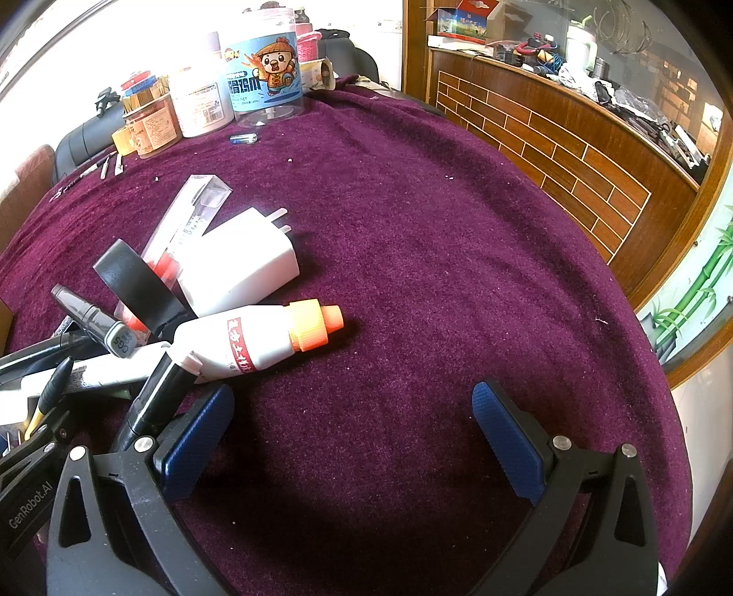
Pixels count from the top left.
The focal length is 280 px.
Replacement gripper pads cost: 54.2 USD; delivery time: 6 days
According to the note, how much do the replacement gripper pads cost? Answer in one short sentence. The replacement gripper pads cost 54.2 USD.
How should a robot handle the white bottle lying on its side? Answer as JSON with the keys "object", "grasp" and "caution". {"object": "white bottle lying on its side", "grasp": "close the fingers gently across the middle of the body", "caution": "avoid squeezing hard and move slowly, as other items are piled against it"}
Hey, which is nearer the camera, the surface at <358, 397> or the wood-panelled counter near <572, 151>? the surface at <358, 397>
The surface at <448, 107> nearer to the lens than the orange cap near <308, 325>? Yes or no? no
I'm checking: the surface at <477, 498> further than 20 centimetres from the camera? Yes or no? no
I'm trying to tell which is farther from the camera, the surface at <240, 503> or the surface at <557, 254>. the surface at <557, 254>
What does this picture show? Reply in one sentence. A black gripper with blue pads is held over a dark purple cloth-covered table with pens, a white plug adapter, a white bottle and several jars on it, with a brown wooden counter in the background.
